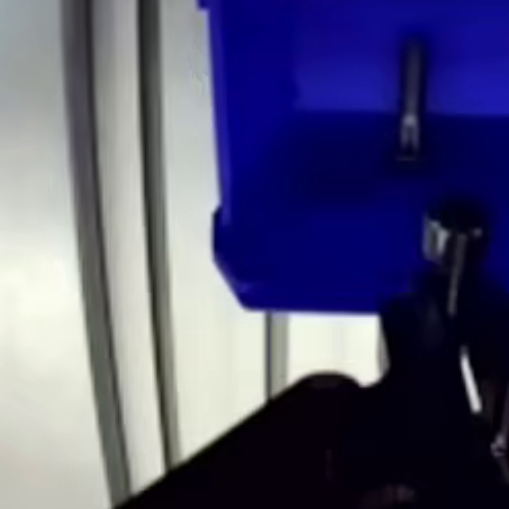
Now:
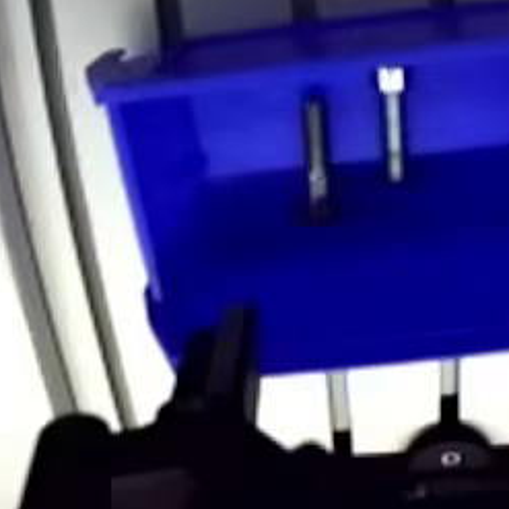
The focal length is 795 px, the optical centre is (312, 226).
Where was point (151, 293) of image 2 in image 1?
[220, 215]
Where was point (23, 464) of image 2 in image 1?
[44, 400]
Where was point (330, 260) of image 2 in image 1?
[416, 207]
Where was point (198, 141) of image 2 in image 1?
[291, 70]
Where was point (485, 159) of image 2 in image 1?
out of view
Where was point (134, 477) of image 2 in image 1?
on the gripper
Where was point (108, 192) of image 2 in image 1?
[186, 114]
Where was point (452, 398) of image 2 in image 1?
hidden
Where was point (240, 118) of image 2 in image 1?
[338, 52]
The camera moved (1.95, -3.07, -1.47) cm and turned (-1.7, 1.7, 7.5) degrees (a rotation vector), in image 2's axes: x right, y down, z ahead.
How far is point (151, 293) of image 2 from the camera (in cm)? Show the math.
Same point in image 1: (220, 215)
Lens distortion: small
Corrected for the turn = (220, 215) rotated by (1.7, -1.7, -7.5) degrees = (194, 205)
Disparity in y = 205 − 293 = -88 px
Pixels from centre = 205 − 226 = -21 px
Depth = (focal length × move down − pixels from centre × move ahead) / disparity = (795 × (-3.07) − (-21) × (-1.47)) / (-88) = (-2440.65 − 30.87) / (-88) = -2471.52 / (-88) = 28.1 cm
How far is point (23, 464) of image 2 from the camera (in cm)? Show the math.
Same point in image 1: (44, 400)
Lens distortion: too large to triangulate
Depth by eye ≈ 36.1 cm
